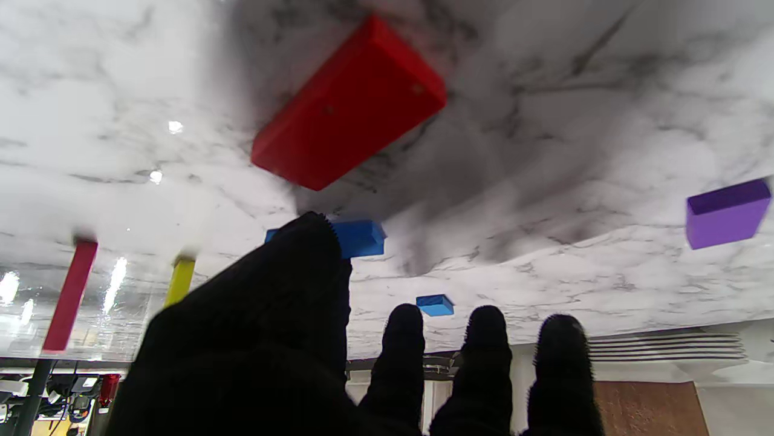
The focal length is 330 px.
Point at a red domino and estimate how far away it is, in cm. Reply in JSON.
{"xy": [347, 103], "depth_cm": 6.2}
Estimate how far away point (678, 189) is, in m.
0.11
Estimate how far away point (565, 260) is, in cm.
16.9
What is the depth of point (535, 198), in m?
0.11
